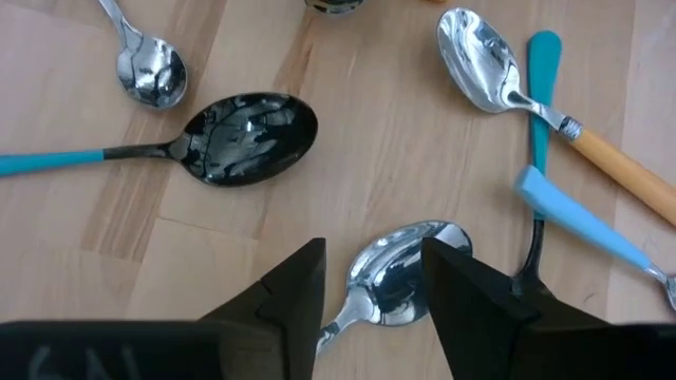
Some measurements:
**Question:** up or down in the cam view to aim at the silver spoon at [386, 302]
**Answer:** Down

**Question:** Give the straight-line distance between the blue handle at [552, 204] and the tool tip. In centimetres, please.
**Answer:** 10.9 centimetres

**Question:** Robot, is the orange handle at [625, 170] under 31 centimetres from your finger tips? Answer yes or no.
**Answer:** Yes

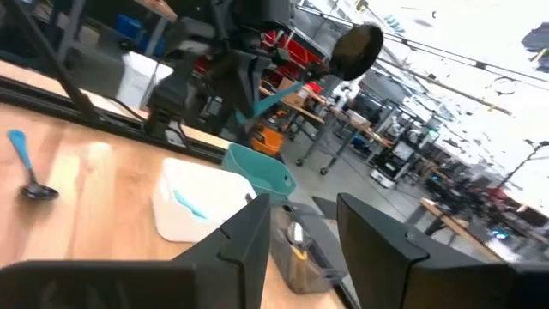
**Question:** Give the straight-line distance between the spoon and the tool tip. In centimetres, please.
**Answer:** 44.9 centimetres

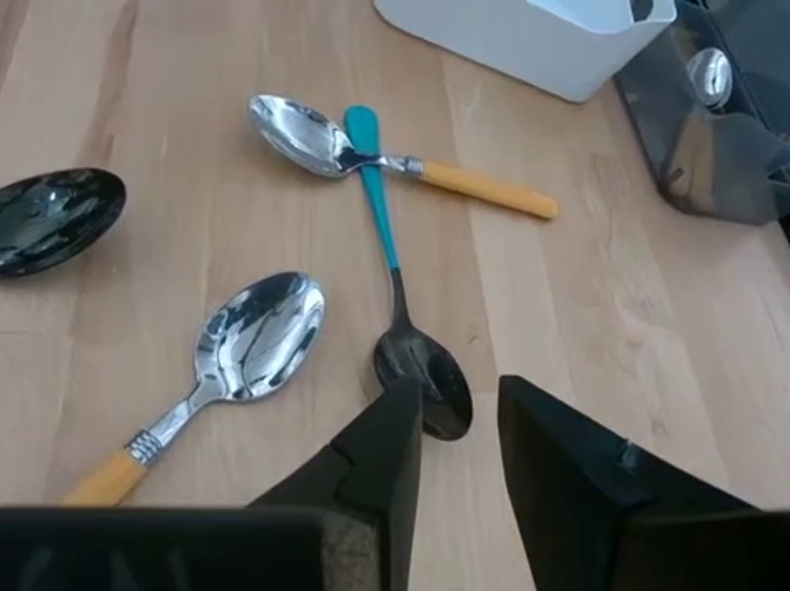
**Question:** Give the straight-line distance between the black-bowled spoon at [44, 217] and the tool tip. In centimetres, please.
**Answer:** 18.1 centimetres

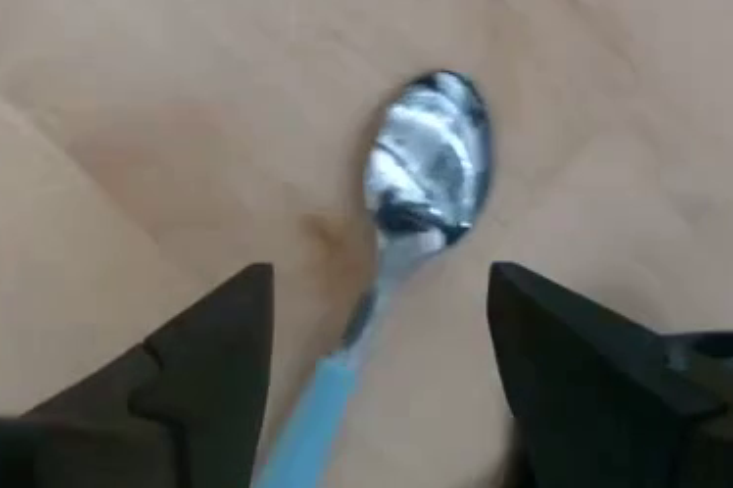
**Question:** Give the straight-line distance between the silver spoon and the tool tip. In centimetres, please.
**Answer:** 3.7 centimetres

